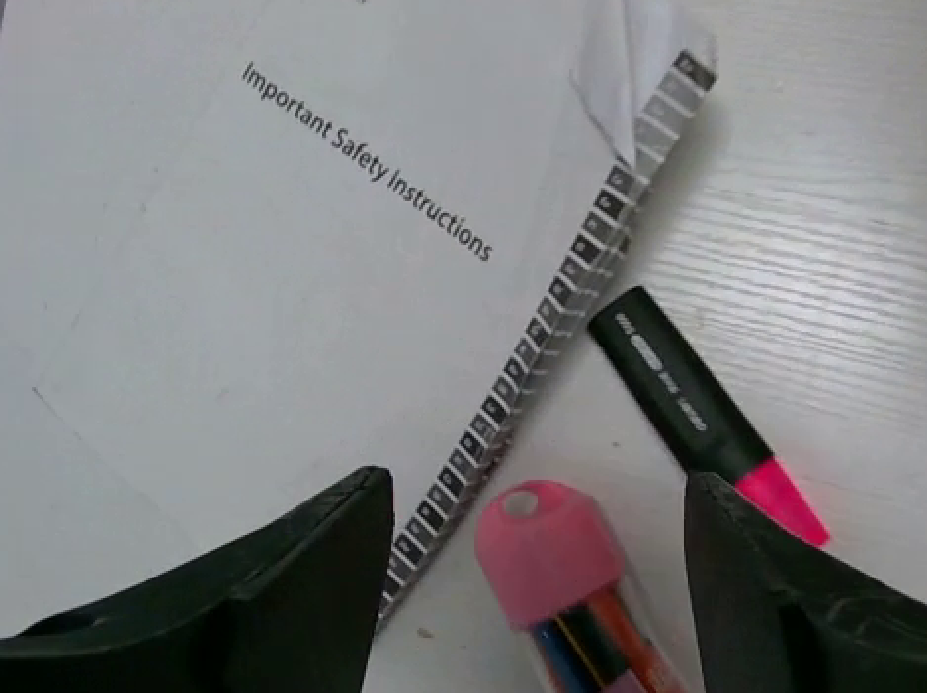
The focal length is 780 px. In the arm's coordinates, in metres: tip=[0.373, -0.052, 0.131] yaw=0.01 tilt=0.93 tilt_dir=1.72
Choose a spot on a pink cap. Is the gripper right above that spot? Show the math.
Pink cap: at (548, 549)
Where the gripper would land: (620, 457)
Gap right in the picture ≈ -0.018 m
Gap up in the picture ≈ -0.027 m
Picture right, in the arm's axes = (cos(yaw), sin(yaw)) = (cos(0.01), sin(0.01)) = (1.000, 0.010)
Picture up, in the arm's axes = (-sin(yaw), cos(yaw)) = (-0.010, 1.000)
Move = gap right × picture right + gap up × picture up = -0.018 × (1.000, 0.010) + (-0.027) × (-0.010, 1.000) = (-0.018, -0.027) m
Target = tip + move = (0.373, -0.052) + (-0.018, -0.027) = (0.355, -0.079) m
Distance to move = √((-0.018)² + (-0.027)²) = 0.032 m
Lined up (within 0.02 m)? 0.032 ≥ 0.02, so no
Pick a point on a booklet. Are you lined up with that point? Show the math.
Booklet: at (376, 239)
Where the gripper would land: (620, 457)
Gap right in the picture ≈ -0.093 m
Gap up in the picture ≈ 0.082 m
Picture right, in the arm's axes = (cos(yaw), sin(yaw)) = (cos(0.01), sin(0.01)) = (1.000, 0.010)
Picture up, in the arm's axes = (-sin(yaw), cos(yaw)) = (-0.010, 1.000)
Move = gap right × picture right + gap up × picture up = -0.093 × (1.000, 0.010) + 0.082 × (-0.010, 1.000) = (-0.094, 0.081) m
Target = tip + move = (0.373, -0.052) + (-0.094, 0.081) = (0.279, 0.029) m
Distance to move = √((-0.094)² + 0.081²) = 0.124 m
Lined up (within 0.02 m)? 0.124 ≥ 0.02, so no
